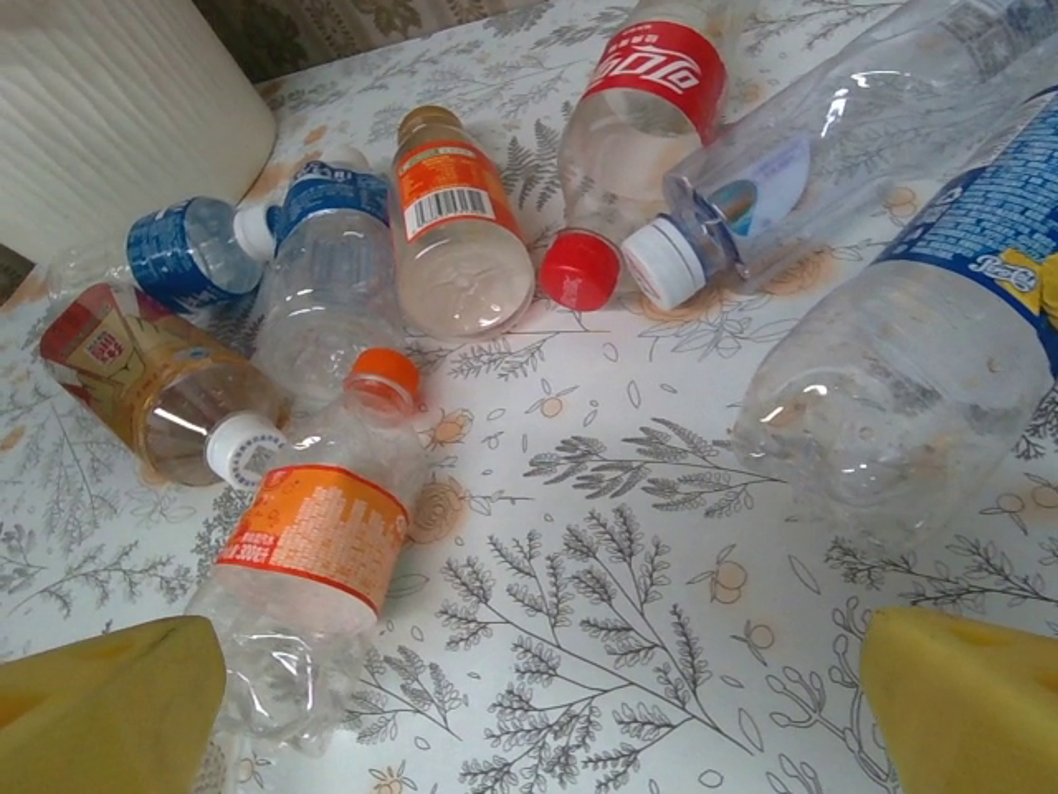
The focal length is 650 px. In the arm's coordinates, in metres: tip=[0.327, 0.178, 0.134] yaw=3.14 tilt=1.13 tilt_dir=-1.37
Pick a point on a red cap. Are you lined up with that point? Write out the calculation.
Red cap: pixel (582, 263)
Spot straight below the gripper: (708, 754)
Error right in the picture ≈ -0.010 m
Error up in the picture ≈ 0.159 m
Picture right, in the arm's axes = (cos(yaw), sin(yaw)) = (cos(3.14), sin(3.14)) = (-1.000, 0.002)
Picture up, in the arm's axes = (-sin(yaw), cos(yaw)) = (-0.002, -1.000)
Move = error right × picture right + error up × picture up = -0.010 × (-1.000, 0.002) + 0.159 × (-0.002, -1.000) = (0.010, -0.159) m
New position = tip + move = (0.327, 0.178) + (0.010, -0.159) = (0.337, 0.019) m
Distance to move = √(0.010² + (-0.159)²) = 0.159 m
Lined up (within 0.02 m)? 0.159 ≥ 0.02, so no
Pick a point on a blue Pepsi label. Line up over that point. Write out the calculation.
Blue Pepsi label: pixel (162, 265)
Spot straight below the gripper: (708, 754)
Error right in the picture ≈ -0.255 m
Error up in the picture ≈ 0.258 m
Picture right, in the arm's axes = (cos(yaw), sin(yaw)) = (cos(3.14), sin(3.14)) = (-1.000, 0.002)
Picture up, in the arm's axes = (-sin(yaw), cos(yaw)) = (-0.002, -1.000)
Move = error right × picture right + error up × picture up = -0.255 × (-1.000, 0.002) + 0.258 × (-0.002, -1.000) = (0.254, -0.259) m
New position = tip + move = (0.327, 0.178) + (0.254, -0.259) = (0.581, -0.081) m
Distance to move = √(0.254² + (-0.259)²) = 0.363 m
Lined up before the move (within 0.02 m)? 0.363 ≥ 0.02, so no
